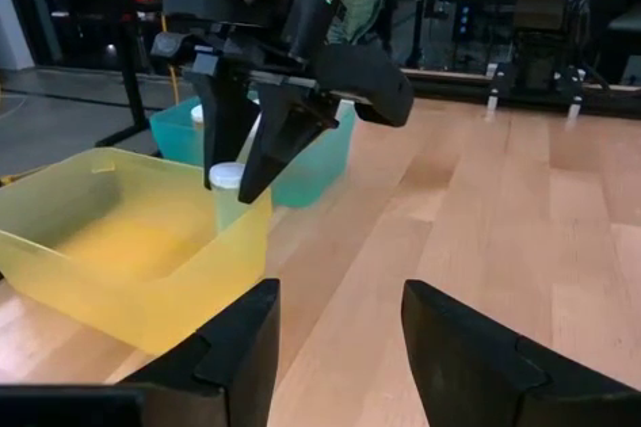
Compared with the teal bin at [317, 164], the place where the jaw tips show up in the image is lower.
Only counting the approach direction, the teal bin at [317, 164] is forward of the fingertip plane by 30.1 cm.
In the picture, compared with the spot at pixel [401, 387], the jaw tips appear higher.
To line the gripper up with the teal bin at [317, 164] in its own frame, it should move 0.3 cm to the right and 2.8 cm down.
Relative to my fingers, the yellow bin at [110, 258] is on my left.
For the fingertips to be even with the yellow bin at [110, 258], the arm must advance 22.4 cm.
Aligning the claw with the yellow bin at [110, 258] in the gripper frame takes 16.5 cm to the left and 8.7 cm down.
